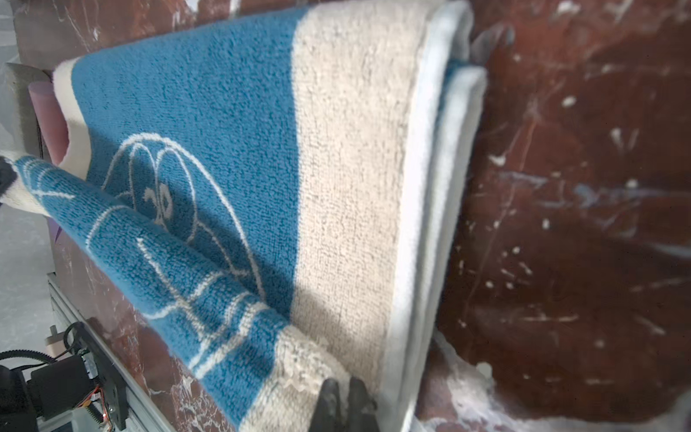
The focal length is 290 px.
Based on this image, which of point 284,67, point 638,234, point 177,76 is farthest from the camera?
point 177,76

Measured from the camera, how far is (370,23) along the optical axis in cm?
8.7

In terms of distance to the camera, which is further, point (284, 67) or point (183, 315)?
point (183, 315)

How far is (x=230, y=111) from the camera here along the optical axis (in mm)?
127

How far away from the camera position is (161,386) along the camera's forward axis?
0.286 m

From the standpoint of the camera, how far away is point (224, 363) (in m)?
0.118

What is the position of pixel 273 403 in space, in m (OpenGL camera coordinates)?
(-0.027, -0.065, -0.106)

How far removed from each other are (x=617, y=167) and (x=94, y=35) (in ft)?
1.261

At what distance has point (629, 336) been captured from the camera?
0.256ft

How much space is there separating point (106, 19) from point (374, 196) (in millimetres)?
299

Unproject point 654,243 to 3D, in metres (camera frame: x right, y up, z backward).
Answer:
(0.076, -0.006, -0.074)

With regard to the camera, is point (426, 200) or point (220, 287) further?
point (220, 287)

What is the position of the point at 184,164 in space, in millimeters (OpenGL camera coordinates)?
(-87, 26, -157)

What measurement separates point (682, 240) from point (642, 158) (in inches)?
0.79

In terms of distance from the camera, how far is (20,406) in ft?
1.058

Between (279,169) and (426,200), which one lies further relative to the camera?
(279,169)

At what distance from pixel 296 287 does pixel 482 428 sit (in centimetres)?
8.4

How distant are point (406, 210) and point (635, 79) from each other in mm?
61

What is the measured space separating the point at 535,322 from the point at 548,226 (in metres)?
0.028

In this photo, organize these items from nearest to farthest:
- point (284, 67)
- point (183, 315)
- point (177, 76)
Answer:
point (284, 67) → point (183, 315) → point (177, 76)

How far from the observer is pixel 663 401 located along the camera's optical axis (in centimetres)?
7.6

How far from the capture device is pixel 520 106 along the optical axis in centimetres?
8.6

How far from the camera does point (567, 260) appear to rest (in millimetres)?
84
